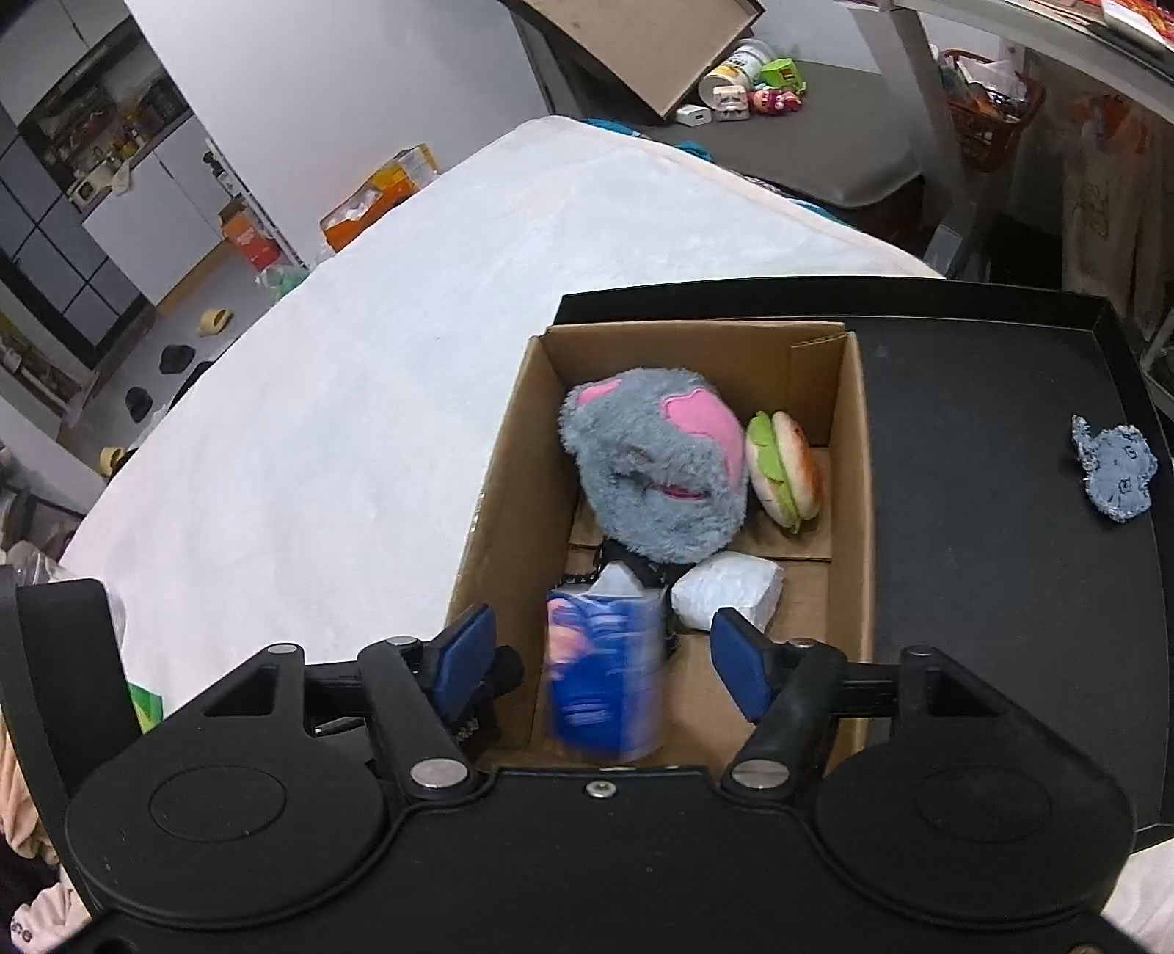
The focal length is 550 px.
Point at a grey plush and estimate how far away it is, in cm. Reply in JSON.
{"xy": [656, 470], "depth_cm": 22.9}
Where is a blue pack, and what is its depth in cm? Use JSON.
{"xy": [604, 678], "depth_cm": 22.4}
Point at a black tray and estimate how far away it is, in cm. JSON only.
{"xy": [990, 439], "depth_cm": 26.7}
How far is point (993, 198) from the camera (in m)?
0.560
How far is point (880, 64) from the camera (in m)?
0.300
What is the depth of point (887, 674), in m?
0.083
